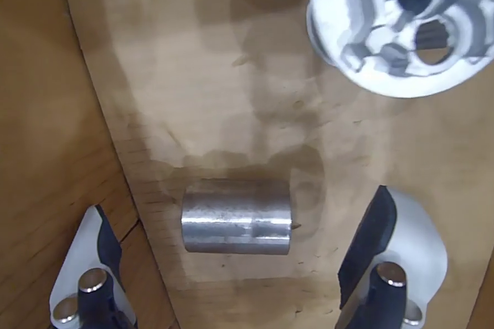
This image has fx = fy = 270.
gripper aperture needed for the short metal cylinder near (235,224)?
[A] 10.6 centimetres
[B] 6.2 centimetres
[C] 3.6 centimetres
[C]
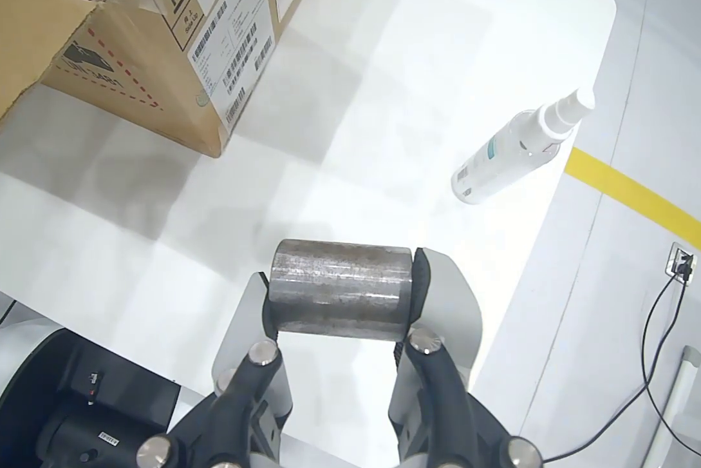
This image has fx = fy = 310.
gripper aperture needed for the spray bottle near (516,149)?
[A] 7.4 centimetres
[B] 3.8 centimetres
[B]
